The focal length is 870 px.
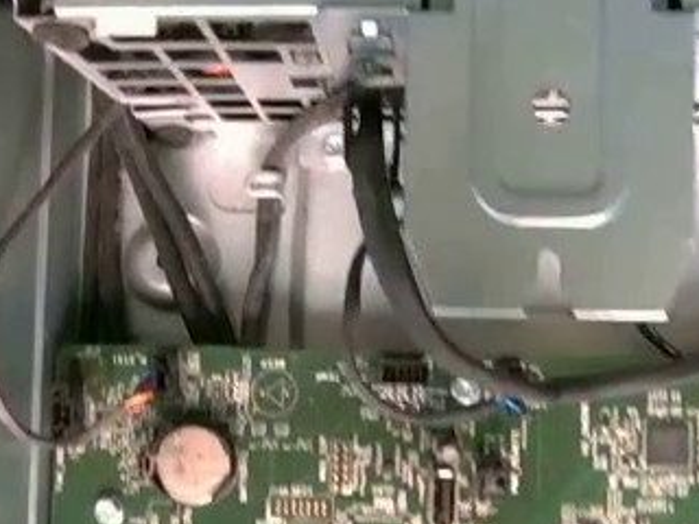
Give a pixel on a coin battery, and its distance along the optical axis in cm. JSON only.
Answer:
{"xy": [193, 457], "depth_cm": 22.2}

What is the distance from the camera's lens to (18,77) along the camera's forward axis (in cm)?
21.5

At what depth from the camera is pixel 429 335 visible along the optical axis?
0.162 meters

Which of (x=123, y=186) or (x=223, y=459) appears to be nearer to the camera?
(x=223, y=459)

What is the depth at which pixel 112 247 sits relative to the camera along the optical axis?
9.79 inches

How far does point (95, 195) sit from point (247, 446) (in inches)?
3.38

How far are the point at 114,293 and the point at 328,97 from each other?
0.089 metres

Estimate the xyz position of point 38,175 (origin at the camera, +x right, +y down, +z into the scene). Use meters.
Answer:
(-0.081, -0.022, 0.225)

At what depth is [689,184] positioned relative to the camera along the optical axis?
0.144 meters

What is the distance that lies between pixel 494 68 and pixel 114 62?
0.086 meters

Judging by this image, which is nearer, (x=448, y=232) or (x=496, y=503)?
(x=448, y=232)

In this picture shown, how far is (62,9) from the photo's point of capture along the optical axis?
0.156m

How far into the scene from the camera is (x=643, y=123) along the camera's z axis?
0.145 m

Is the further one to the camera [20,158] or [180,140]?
[180,140]

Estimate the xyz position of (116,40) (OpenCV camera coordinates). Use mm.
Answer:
(-47, -44, 173)

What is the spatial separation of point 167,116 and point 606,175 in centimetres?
13.0

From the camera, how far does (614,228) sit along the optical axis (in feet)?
0.473

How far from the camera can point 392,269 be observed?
0.506 ft
